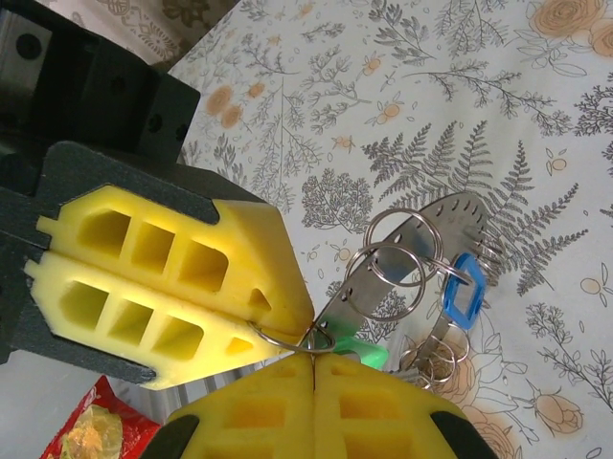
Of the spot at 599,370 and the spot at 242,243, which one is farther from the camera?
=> The spot at 599,370.
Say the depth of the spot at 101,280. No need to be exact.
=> 85 millimetres.
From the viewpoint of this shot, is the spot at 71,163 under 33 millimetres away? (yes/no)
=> No.
